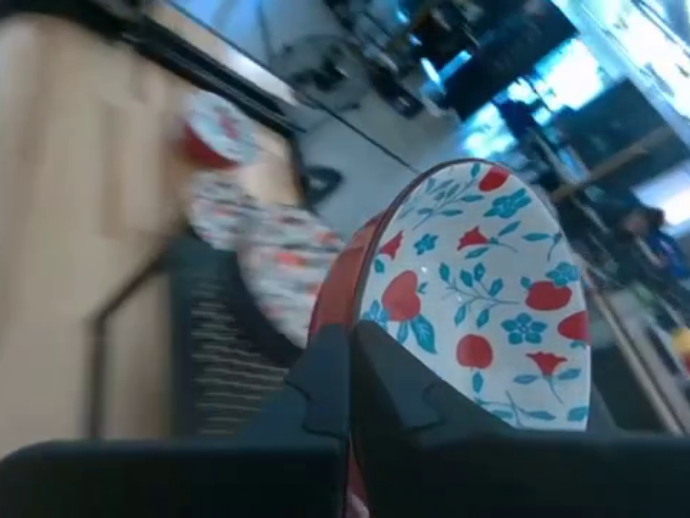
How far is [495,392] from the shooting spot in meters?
0.17

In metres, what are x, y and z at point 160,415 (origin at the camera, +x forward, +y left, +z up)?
(0.392, 0.162, -0.136)

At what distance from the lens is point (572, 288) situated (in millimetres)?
176

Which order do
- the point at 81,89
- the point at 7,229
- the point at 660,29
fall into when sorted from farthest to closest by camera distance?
the point at 660,29 → the point at 81,89 → the point at 7,229

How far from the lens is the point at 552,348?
0.17 m

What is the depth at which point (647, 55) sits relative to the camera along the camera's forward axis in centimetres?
412.0

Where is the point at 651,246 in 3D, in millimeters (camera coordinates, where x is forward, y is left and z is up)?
(3737, -2306, 91)

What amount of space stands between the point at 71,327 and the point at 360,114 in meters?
3.55

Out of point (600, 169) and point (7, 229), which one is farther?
point (600, 169)

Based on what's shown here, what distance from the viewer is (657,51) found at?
13.400 ft

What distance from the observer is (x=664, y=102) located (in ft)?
13.03

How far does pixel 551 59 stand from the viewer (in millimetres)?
4351

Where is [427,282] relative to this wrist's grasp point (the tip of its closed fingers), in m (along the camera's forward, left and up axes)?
(0.059, -0.028, 0.011)

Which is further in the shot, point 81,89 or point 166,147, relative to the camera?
point 166,147

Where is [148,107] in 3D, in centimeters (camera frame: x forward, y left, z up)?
(58.9, 25.7, 19.8)

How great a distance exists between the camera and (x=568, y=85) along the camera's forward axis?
14.155 feet

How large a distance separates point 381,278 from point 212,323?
0.19m

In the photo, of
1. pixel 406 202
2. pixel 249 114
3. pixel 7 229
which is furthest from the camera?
pixel 249 114

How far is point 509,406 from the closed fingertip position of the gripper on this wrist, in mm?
86

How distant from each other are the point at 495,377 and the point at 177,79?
2.164 ft

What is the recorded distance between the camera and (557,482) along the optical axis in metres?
0.04

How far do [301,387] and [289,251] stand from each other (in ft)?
0.92

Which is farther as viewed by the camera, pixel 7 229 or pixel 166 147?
pixel 166 147

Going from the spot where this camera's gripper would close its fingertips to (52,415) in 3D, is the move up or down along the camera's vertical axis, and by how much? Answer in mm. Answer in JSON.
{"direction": "down", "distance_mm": 97}

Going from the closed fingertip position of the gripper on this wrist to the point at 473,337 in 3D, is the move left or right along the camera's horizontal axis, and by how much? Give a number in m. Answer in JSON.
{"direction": "right", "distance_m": 0.046}

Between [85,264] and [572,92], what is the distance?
4.72 metres

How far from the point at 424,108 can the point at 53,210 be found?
4.60m
